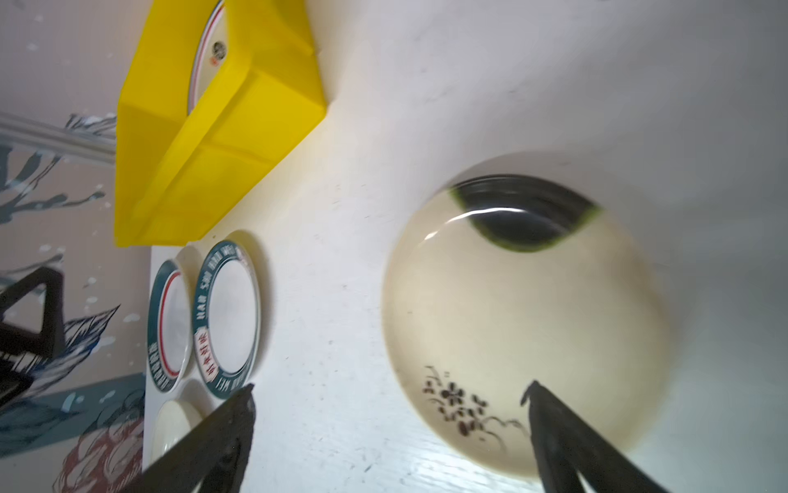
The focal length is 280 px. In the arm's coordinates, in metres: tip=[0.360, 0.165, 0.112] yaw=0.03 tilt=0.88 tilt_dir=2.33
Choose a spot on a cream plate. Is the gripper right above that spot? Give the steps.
Cream plate: at (521, 296)
Where the gripper would land: (489, 348)
Error right in the image ≈ 0.020 m
Error up in the image ≈ 0.029 m
Image right, in the arm's axes = (cos(yaw), sin(yaw)) = (cos(0.03), sin(0.03)) = (1.000, 0.030)
Image up, in the arm's axes = (-sin(yaw), cos(yaw)) = (-0.030, 1.000)
Move = error right × image right + error up × image up = 0.020 × (1.000, 0.030) + 0.029 × (-0.030, 1.000) = (0.019, 0.030) m
Goal = tip + move = (0.360, 0.165) + (0.019, 0.030) = (0.379, 0.195) m
Distance to move = √(0.019² + 0.030²) = 0.036 m
Lined up (within 0.02 m)? 0.036 ≥ 0.02, so no
